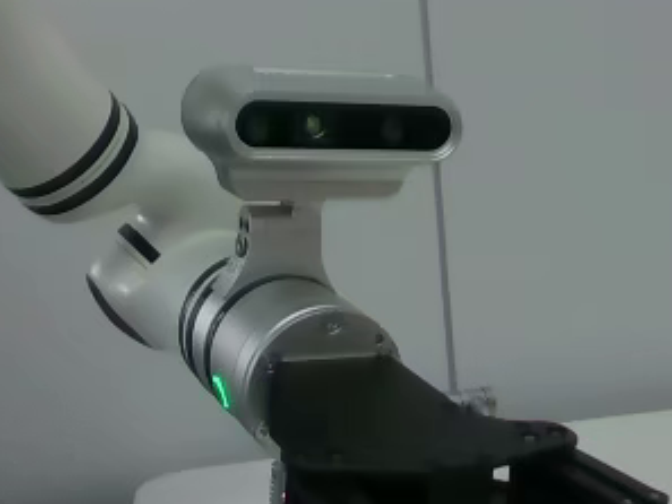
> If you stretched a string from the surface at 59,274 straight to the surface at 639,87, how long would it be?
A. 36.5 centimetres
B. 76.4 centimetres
A. 36.5 centimetres
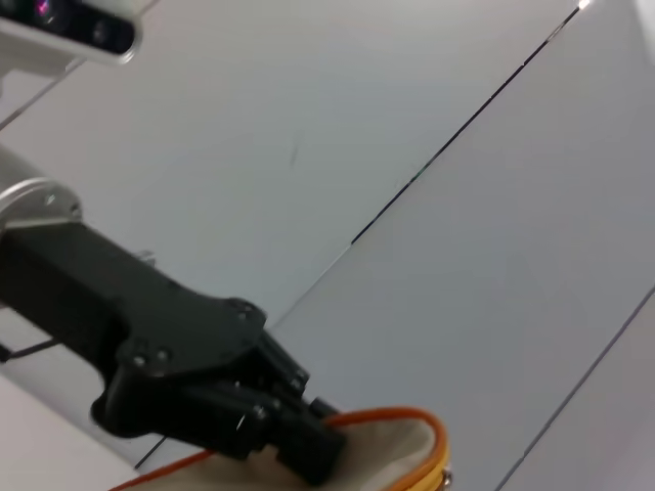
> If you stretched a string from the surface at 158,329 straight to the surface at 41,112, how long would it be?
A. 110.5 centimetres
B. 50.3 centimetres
B. 50.3 centimetres
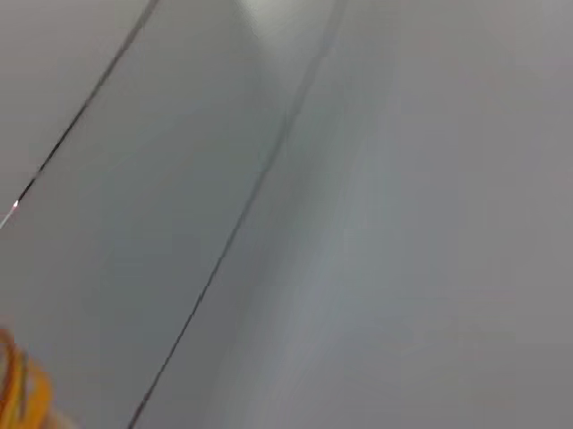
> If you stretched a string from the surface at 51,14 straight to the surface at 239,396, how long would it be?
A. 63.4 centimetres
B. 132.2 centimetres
A. 63.4 centimetres
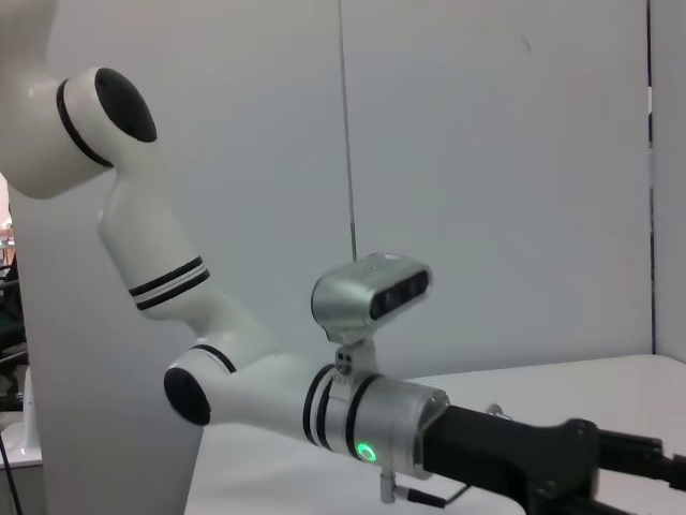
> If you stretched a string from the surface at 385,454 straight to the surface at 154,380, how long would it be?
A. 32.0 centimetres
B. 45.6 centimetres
B. 45.6 centimetres
